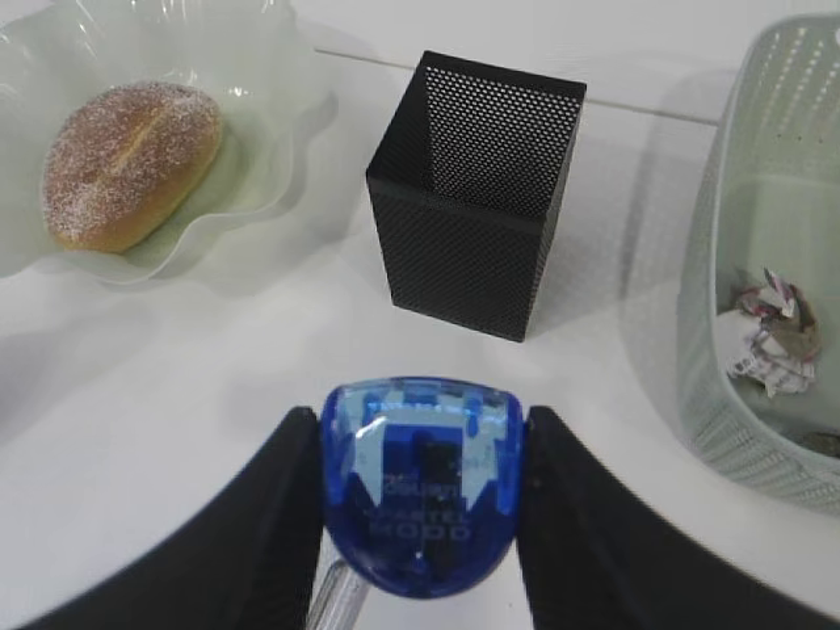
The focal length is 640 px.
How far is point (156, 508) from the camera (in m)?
0.301
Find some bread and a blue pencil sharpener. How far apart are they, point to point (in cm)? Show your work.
Bread: pixel (129, 163), depth ≈ 32.5 cm
Blue pencil sharpener: pixel (423, 486), depth ≈ 10.8 cm
Offset in the image plane ≈ 17.6 cm
Depth offset = 32.5 − 10.8 = 21.7 cm
Total distance = √(offset in the image plane² + depth offset²) = √(17.6² + 21.7²) = 27.9 cm
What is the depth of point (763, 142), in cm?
34.7
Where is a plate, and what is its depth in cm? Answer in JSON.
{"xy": [276, 79], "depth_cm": 38.8}
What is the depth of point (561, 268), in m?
0.346
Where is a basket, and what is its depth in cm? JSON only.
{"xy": [734, 277], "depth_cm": 33.2}
